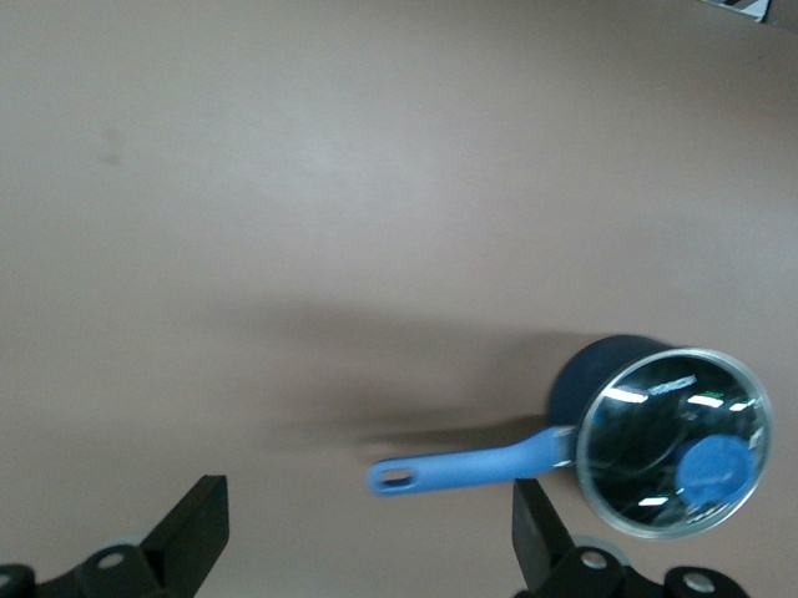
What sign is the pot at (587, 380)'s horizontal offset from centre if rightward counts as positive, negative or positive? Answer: Positive
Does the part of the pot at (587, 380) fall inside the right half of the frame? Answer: Yes
